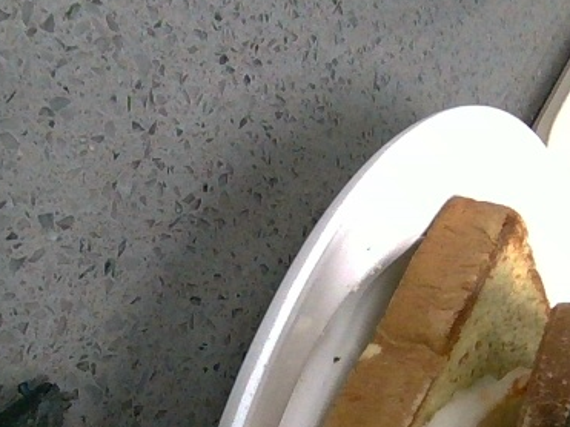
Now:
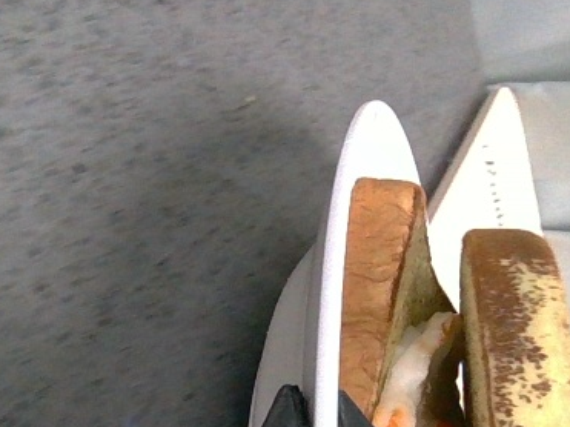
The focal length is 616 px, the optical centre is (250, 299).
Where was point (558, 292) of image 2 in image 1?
moved
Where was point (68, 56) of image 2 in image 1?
out of view
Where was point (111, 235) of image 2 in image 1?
[289, 12]
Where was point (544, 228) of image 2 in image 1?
out of view
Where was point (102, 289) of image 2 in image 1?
[280, 71]
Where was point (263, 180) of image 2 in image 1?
out of view
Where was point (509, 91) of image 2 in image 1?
out of view
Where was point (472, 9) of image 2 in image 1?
out of view
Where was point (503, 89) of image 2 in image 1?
out of view
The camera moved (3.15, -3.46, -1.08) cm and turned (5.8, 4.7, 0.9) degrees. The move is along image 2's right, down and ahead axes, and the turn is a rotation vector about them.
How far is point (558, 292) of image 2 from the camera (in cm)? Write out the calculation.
In image 1: it moved, so can't triangulate
Depth by eye ≈ 12.9 cm
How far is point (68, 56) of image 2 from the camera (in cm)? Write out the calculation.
In image 1: out of view, so can't triangulate
Depth by eye ≈ 14.5 cm
